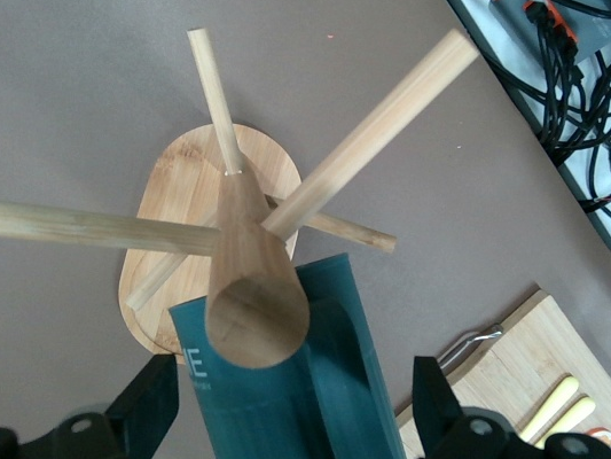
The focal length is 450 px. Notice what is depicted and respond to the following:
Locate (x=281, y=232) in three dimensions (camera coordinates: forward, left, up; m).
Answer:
(0.137, 0.007, -0.001)

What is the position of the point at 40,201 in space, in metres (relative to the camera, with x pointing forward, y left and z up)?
(0.361, 0.212, 0.023)

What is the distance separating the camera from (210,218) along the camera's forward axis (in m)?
0.367

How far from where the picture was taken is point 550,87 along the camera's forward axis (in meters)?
0.345

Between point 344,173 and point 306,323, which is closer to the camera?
point 306,323

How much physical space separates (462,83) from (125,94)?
28.9 centimetres

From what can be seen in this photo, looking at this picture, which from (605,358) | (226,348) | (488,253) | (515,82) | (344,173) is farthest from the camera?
(605,358)

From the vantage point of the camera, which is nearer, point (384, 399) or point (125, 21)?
point (384, 399)

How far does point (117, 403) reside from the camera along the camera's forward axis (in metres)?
0.124

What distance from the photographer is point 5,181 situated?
352mm

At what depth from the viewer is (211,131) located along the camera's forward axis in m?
0.360

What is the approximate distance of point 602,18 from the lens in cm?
35.0

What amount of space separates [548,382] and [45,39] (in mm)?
579

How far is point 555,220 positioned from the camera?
0.450 m

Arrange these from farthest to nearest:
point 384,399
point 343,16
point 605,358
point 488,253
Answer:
point 605,358, point 488,253, point 343,16, point 384,399

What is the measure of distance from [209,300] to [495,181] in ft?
1.277

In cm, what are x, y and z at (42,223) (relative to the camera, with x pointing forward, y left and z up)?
(11.8, 6.9, 0.2)

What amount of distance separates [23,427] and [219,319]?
0.415m

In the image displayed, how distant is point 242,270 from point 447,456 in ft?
0.197

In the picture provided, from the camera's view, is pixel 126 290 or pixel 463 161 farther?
pixel 463 161

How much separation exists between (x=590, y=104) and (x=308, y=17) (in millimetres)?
284

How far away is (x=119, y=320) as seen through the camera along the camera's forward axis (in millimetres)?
398

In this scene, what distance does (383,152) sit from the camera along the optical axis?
39.9cm
